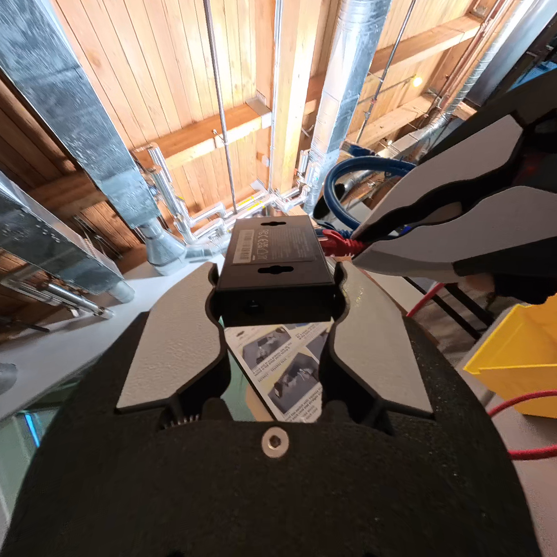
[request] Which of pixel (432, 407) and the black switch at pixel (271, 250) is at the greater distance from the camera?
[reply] black switch at pixel (271, 250)
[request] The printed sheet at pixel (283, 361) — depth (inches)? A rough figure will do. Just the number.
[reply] 21
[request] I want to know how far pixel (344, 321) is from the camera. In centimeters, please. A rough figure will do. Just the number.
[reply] 9
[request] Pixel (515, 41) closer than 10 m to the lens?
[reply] yes
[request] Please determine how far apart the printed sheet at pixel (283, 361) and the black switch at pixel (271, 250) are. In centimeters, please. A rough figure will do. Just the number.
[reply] 46
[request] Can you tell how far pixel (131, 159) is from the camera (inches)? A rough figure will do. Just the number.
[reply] 68
